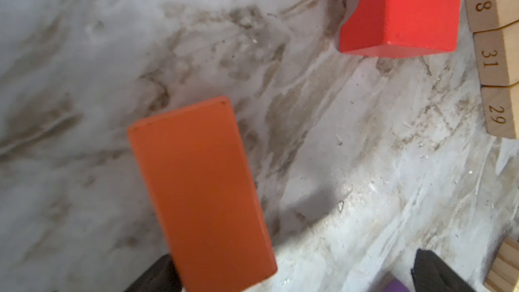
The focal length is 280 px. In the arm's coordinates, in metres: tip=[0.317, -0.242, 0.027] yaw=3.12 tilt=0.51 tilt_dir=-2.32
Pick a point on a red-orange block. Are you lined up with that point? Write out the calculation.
Red-orange block: at (203, 199)
Spot straight below the gripper: (280, 242)
Offset right in the image ≈ -0.030 m
Offset up in the image ≈ 0.026 m
Image right, in the arm's axes = (cos(yaw), sin(yaw)) = (cos(3.12), sin(3.12)) = (-1.000, 0.022)
Image up, in the arm's axes = (-sin(yaw), cos(yaw)) = (-0.022, -1.000)
Move = offset right × image right + offset up × image up = -0.030 × (-1.000, 0.022) + 0.026 × (-0.022, -1.000) = (0.029, -0.027) m
New position = tip + move = (0.317, -0.242) + (0.029, -0.027) = (0.346, -0.269) m
Distance to move = √(0.029² + (-0.027)²) = 0.040 m
Lined up (within 0.02 m)? 0.040 ≥ 0.02, so no
